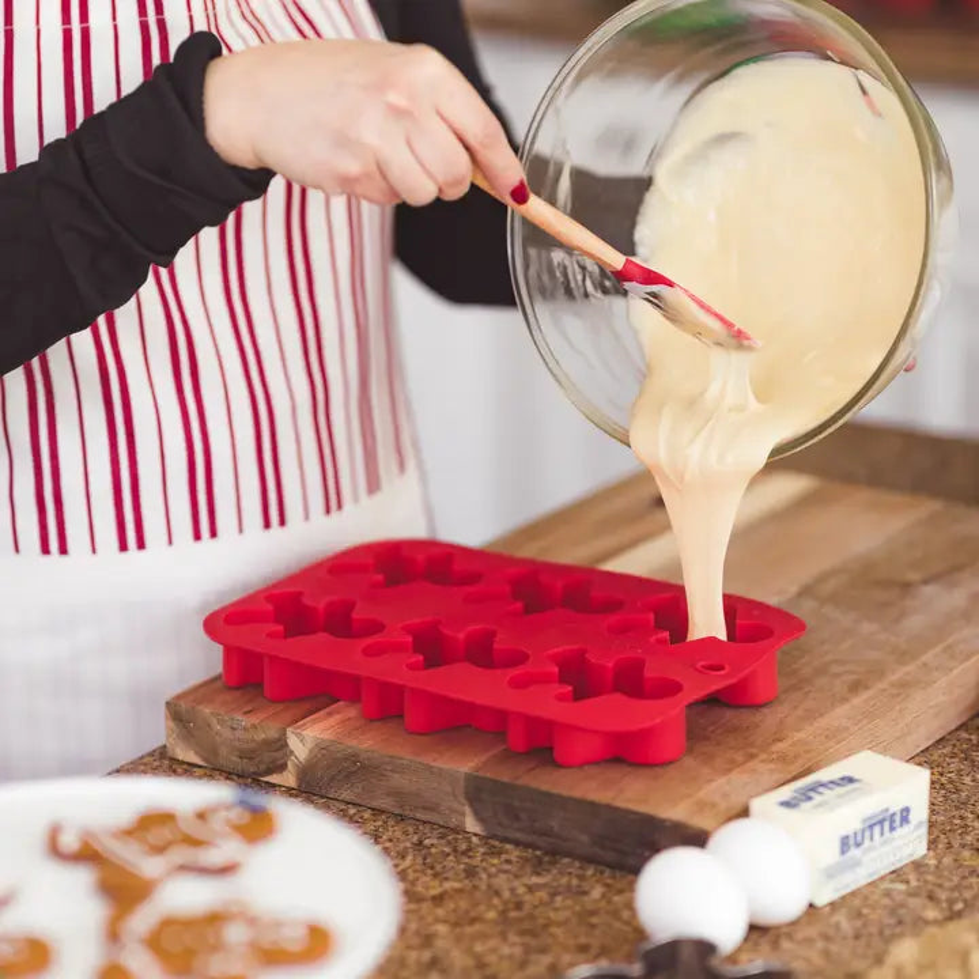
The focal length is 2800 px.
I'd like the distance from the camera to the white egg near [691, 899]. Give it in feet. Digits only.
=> 3.5
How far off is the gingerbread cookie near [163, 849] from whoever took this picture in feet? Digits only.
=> 3.6
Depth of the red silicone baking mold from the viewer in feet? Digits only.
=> 4.2
